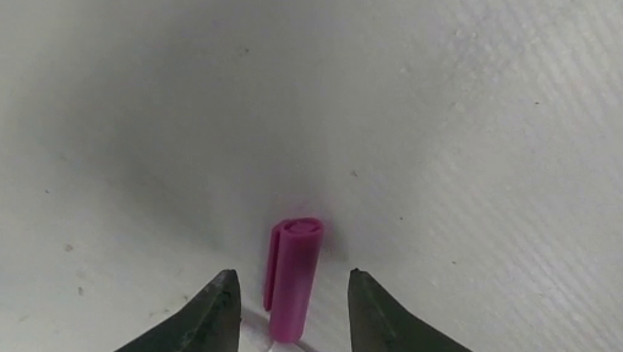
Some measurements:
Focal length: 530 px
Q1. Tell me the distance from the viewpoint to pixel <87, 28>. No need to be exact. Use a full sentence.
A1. Seen from the camera, pixel <87, 28> lies at a depth of 0.13 m.

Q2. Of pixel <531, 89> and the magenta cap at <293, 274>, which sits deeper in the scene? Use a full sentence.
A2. When pixel <531, 89> and the magenta cap at <293, 274> are compared by camera distance, the farther is the magenta cap at <293, 274>.

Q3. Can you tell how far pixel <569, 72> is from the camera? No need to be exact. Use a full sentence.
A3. The image puts pixel <569, 72> at a depth of 0.13 m.

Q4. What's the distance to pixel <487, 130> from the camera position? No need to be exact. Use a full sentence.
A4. In this image, the depth of pixel <487, 130> is roughly 0.14 m.

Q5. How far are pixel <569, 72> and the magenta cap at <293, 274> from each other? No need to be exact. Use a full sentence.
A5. The real-world distance between pixel <569, 72> and the magenta cap at <293, 274> is approximately 0.09 m.

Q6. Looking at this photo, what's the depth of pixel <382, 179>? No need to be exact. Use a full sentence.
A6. Seen from the camera, pixel <382, 179> lies at a depth of 0.14 m.

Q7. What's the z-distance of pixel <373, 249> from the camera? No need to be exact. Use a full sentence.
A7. Pixel <373, 249> sits 0.15 m from the camera.

